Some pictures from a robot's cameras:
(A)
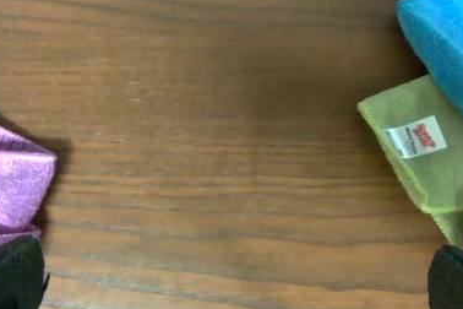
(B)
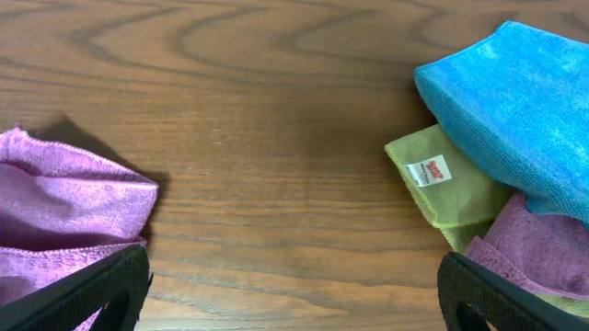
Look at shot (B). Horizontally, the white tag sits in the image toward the right.
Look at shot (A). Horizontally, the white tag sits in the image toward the right.
